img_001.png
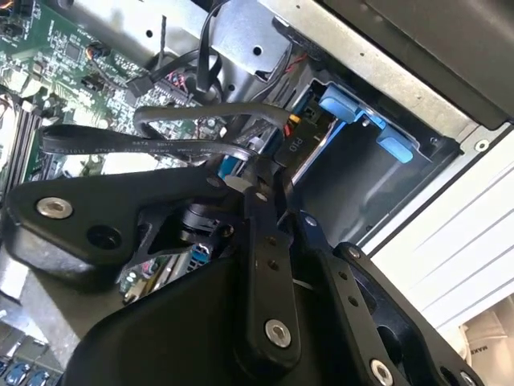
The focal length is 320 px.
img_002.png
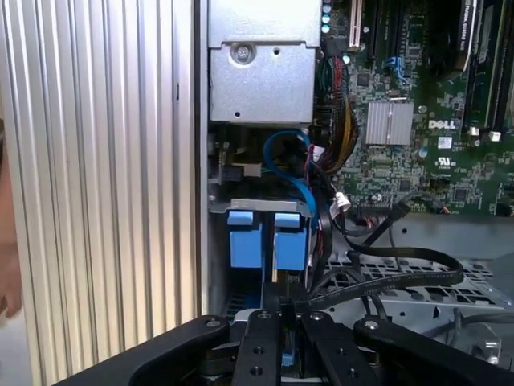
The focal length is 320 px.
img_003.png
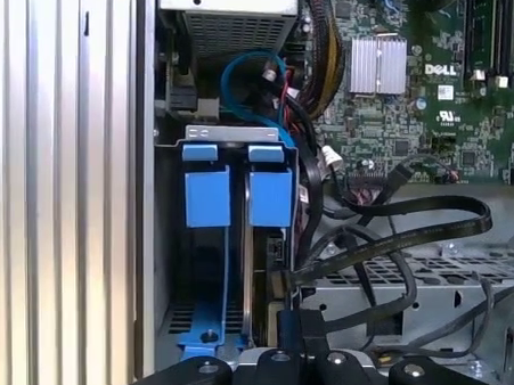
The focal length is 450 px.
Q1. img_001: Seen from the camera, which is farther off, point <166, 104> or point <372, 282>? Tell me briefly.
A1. Probably point <166, 104>.

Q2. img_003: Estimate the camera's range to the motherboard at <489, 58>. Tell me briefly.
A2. Approximately 12.9 inches.

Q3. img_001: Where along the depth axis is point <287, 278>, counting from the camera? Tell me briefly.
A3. Depth: 3.2 inches.

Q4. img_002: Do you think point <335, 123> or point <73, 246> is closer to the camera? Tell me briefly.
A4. Point <335, 123>.

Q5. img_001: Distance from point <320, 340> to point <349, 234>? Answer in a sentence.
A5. My estimate is 4.5 inches.

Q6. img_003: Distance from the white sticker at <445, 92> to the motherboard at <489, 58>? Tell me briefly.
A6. 1.6 inches or so.

